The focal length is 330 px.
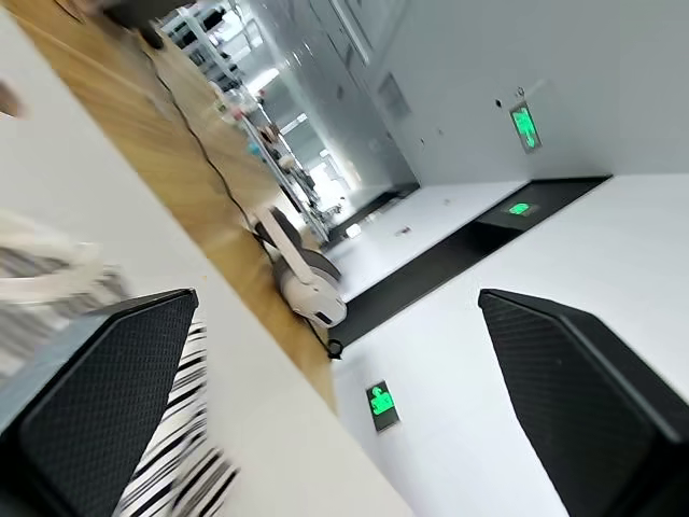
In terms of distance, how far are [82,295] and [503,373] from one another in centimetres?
26.1

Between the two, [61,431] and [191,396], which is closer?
[61,431]

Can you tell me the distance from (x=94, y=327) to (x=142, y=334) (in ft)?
0.04

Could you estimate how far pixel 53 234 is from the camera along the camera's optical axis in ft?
0.77

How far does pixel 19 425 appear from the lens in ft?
0.15

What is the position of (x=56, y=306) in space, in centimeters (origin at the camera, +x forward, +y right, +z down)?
(20.3, -17.7, 1.8)

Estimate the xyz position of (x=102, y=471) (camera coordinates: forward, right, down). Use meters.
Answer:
(0.061, -0.045, 0.036)

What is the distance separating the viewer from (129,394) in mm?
69

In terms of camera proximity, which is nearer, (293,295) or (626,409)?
(626,409)

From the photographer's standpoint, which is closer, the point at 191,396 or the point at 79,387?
the point at 79,387

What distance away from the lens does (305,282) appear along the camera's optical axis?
0.66 meters

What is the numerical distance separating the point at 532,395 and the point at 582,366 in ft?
0.06

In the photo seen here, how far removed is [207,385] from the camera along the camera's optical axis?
0.29 meters

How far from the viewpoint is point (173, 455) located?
216mm

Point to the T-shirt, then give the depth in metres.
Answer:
(172, 474), 0.207 metres

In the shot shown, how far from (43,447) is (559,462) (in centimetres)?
9.2

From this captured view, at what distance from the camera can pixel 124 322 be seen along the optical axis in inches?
2.64

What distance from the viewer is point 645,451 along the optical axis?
0.05 meters
